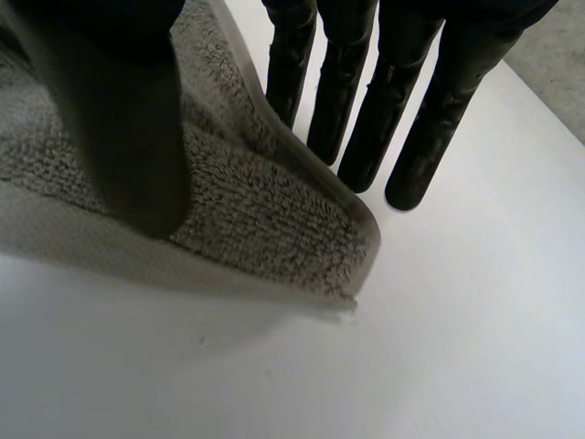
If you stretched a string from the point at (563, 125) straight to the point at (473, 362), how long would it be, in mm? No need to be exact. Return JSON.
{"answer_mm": 493}
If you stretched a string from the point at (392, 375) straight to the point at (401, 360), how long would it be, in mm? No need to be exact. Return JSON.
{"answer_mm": 9}
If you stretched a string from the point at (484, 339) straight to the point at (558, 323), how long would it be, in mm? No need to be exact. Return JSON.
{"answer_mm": 74}
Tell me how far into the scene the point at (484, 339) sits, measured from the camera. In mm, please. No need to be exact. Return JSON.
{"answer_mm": 183}
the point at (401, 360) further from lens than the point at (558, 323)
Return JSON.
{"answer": false}
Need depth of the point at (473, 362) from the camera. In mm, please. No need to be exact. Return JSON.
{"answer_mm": 172}
